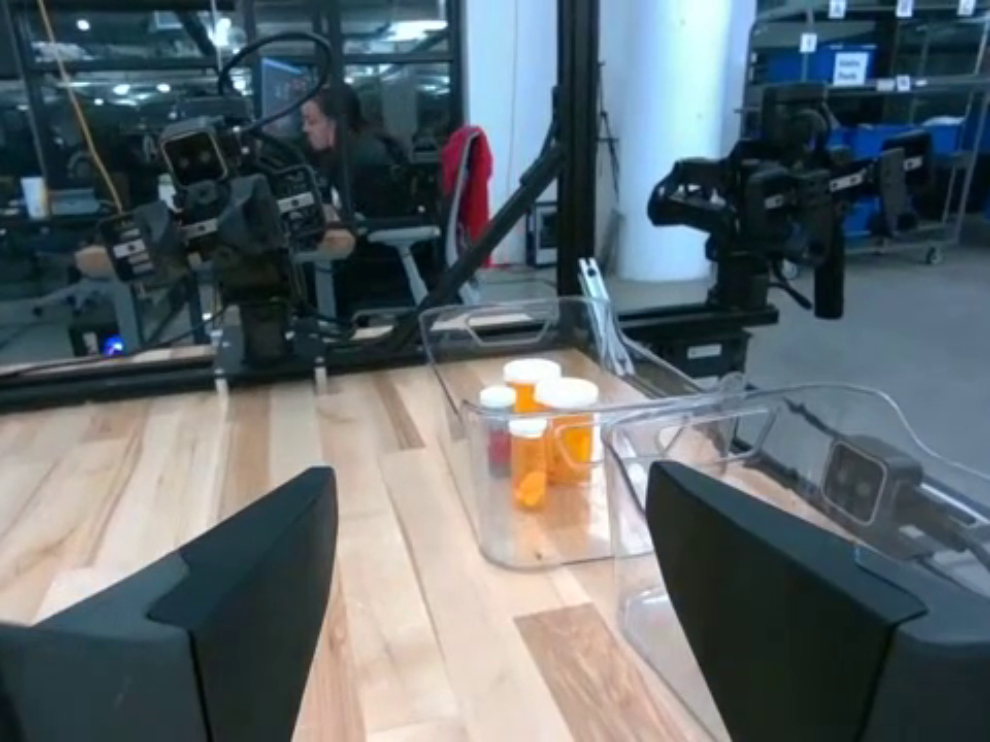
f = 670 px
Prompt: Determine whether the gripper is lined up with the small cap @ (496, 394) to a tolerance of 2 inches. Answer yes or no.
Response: no

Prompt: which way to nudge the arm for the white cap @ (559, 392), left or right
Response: right

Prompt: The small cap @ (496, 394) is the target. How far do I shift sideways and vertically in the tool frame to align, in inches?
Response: right 1.6 inches; down 5.0 inches

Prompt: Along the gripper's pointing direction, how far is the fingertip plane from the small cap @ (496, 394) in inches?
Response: around 14.7 inches

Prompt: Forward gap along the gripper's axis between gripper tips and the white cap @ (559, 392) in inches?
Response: around 13.8 inches

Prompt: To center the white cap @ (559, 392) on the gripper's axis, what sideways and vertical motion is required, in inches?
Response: right 3.3 inches; down 4.6 inches

